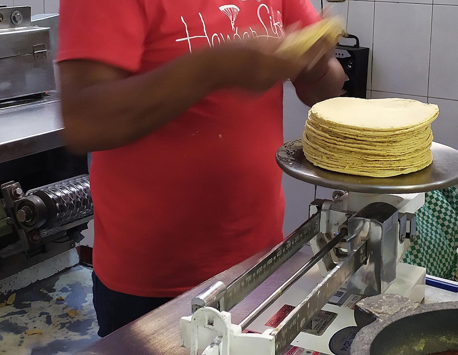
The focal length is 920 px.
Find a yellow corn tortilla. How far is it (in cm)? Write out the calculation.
Location: (370, 135)
Edges: (303, 136), (432, 135)
Span in the image = sqrt((432 - 303)**2 + (136 - 135)**2) = 129 px
True span ~ 16.0 cm
Depth = focal length * true span / span in the image = 920 * 16.0 / 129 = 114.1 cm
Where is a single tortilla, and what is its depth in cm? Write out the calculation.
Location: (311, 37)
Edges: (277, 52), (342, 23)
Span in the image = sqrt((342 - 277)**2 + (52 - 23)**2) = 71 px
True span ~ 8.5 cm
Depth = focal length * true span / span in the image = 920 * 8.5 / 71 = 110.1 cm
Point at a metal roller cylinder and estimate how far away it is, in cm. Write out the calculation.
Location: (56, 204)
Edges: (17, 216), (90, 193)
Span in the image = sqrt((90 - 17)**2 + (216 - 193)**2) = 77 px
True span ~ 16.0 cm
Depth = focal length * true span / span in the image = 920 * 16.0 / 77 = 191.2 cm
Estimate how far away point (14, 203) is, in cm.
190.2
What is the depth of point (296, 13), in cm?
134.4
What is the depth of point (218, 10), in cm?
121.4
